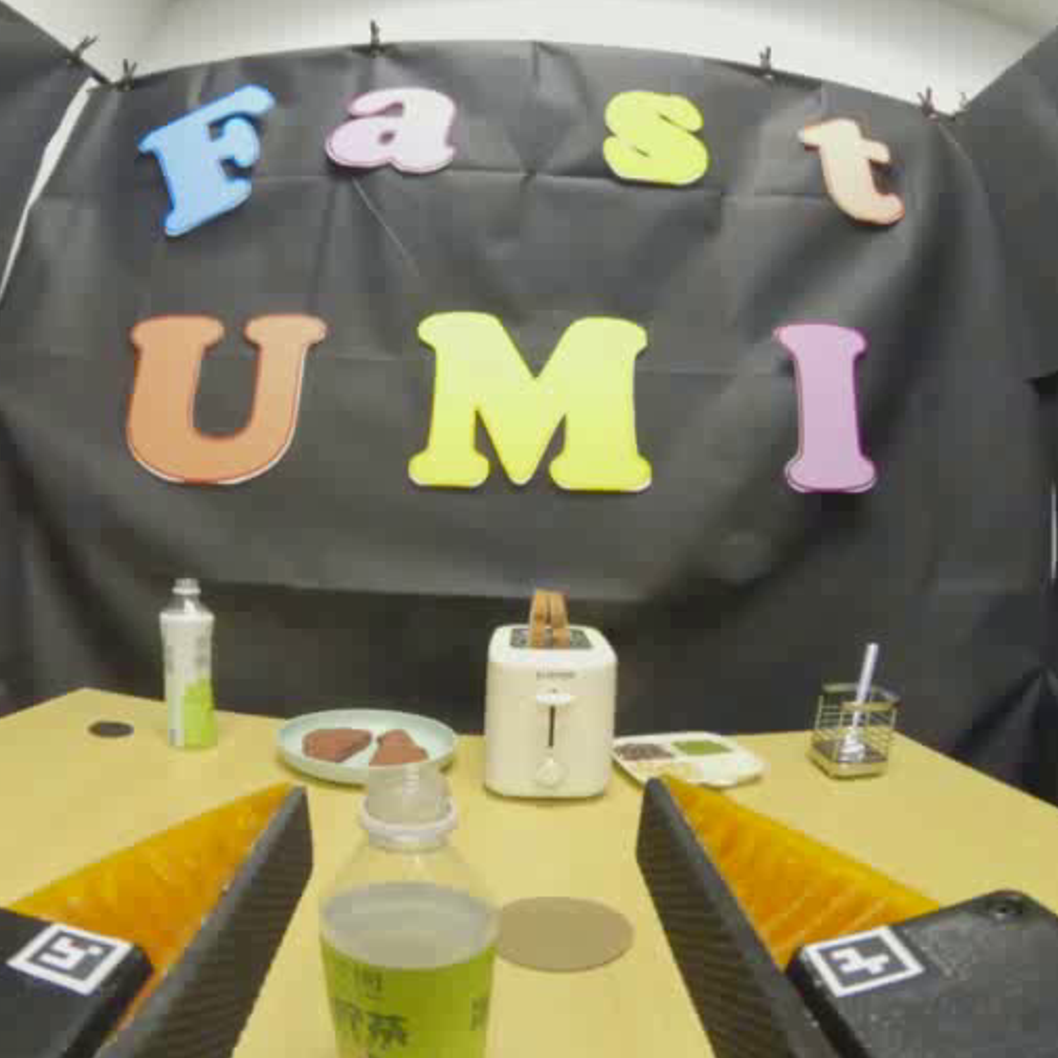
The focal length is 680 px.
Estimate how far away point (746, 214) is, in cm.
90.7
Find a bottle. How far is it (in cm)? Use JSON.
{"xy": [407, 950], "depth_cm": 15.8}
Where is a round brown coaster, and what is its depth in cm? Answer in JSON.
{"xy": [562, 931], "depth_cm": 35.0}
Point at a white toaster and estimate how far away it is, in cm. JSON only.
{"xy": [549, 709], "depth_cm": 58.3}
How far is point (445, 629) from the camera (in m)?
0.86
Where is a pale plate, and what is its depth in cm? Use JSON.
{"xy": [306, 744], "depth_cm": 66.7}
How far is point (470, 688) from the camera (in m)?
0.86
